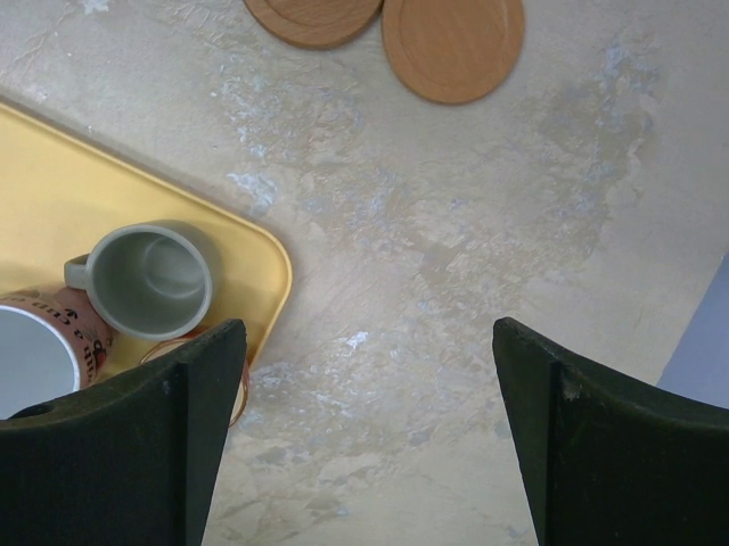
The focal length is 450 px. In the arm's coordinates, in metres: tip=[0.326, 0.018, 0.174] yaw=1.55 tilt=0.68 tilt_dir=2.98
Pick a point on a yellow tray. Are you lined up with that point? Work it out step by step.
Yellow tray: pixel (66, 192)
Where the gripper would land, going straight down: (343, 251)
Error right in the image ≈ -0.172 m
Error up in the image ≈ 0.041 m
Image right, in the arm's axes = (cos(yaw), sin(yaw)) = (cos(1.55), sin(1.55)) = (0.021, 1.000)
Image up, in the arm's axes = (-sin(yaw), cos(yaw)) = (-1.000, 0.021)
Move = error right · image right + error up · image up = -0.172 · (0.021, 1.000) + 0.041 · (-1.000, 0.021) = (-0.045, -0.171) m
Goal = tip + move = (0.326, 0.018) + (-0.045, -0.171) = (0.281, -0.153) m
Length of the move = √((-0.045)² + (-0.171)²) = 0.177 m
Lined up (within 0.02 m)? 0.177 ≥ 0.02, so no
